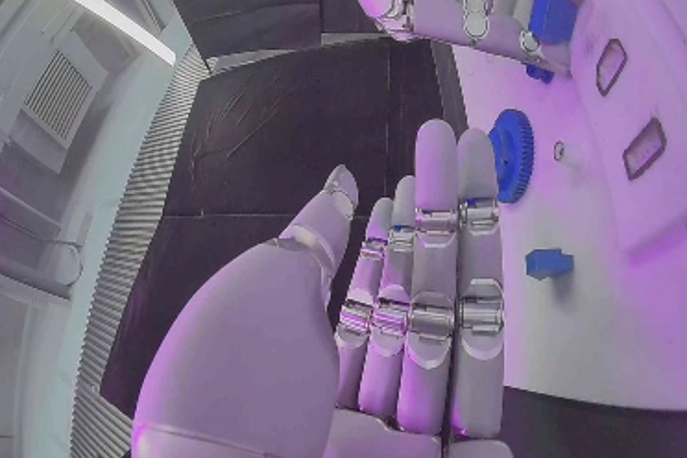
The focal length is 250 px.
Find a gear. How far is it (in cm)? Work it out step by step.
Position in the image: (512, 154)
Edges: (511, 109), (511, 202)
Size in the image = 202 − 109 = 93 px
Real size ≈ 5.3 cm
Depth = focal length × real size ÷ size in the image = 250 × 5.3 ÷ 93 = 14.2 cm
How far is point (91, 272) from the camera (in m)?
1.397
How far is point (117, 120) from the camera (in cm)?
163.7
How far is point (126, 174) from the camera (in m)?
1.561
